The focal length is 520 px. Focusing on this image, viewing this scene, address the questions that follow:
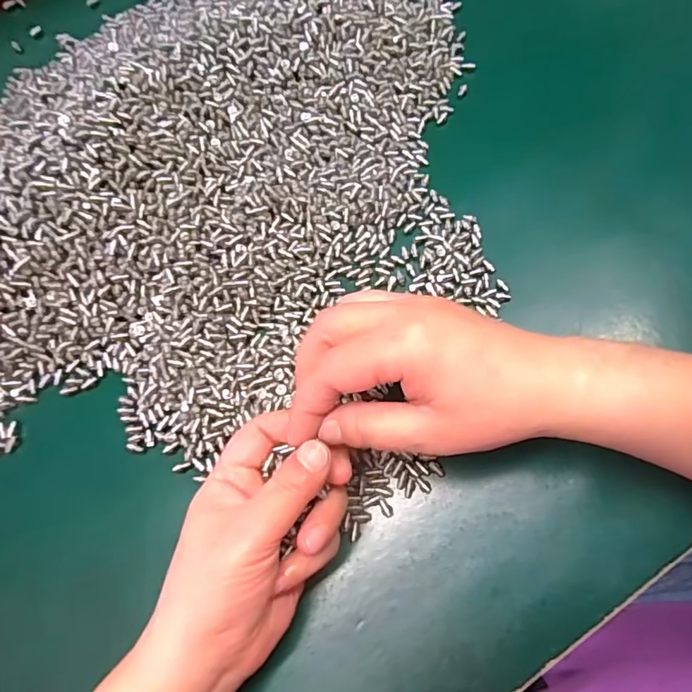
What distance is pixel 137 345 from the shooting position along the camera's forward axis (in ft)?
1.13

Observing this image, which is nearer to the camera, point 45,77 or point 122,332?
point 122,332

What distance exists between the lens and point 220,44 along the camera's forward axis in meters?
0.38

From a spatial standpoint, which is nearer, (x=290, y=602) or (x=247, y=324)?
(x=290, y=602)

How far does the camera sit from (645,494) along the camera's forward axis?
260mm

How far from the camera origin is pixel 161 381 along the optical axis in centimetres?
33.3

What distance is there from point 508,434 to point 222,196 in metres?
0.25

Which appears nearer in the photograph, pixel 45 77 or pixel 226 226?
pixel 226 226

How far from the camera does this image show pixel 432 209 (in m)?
0.34

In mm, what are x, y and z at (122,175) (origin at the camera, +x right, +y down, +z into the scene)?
(-138, -109, 358)

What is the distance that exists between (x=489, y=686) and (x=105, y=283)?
315 millimetres

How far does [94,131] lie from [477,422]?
30.6cm

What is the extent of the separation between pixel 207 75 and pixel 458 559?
0.36 m

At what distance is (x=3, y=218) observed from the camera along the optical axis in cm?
34.9

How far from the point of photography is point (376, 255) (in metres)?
0.34

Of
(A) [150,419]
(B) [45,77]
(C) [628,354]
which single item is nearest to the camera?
(C) [628,354]

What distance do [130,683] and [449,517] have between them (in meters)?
0.16

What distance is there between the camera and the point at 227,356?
32.8 cm

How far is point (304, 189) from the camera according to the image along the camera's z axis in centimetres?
36.0

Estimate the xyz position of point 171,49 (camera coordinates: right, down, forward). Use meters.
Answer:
(-0.118, -0.209, 0.387)

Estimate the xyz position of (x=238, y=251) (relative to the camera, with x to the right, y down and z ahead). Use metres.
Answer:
(-0.065, -0.060, 0.345)

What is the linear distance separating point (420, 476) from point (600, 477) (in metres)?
0.10

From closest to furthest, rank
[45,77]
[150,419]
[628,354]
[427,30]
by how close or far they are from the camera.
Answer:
[628,354] < [150,419] < [427,30] < [45,77]
